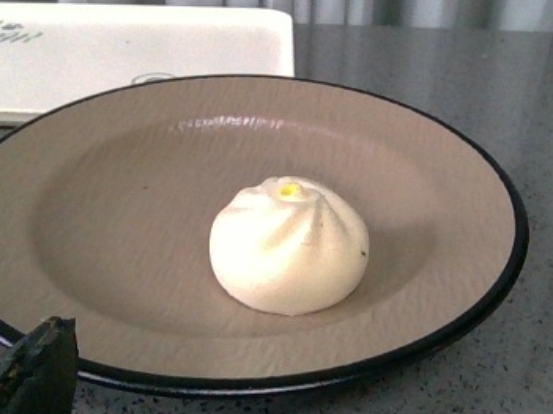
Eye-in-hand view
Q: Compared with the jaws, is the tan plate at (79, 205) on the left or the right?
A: Left
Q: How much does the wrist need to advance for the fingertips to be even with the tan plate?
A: 0.155 m
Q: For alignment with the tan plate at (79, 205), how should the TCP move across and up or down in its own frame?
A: Left: 0.089 m; down: 0.068 m
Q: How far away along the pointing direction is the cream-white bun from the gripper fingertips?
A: 0.095 m
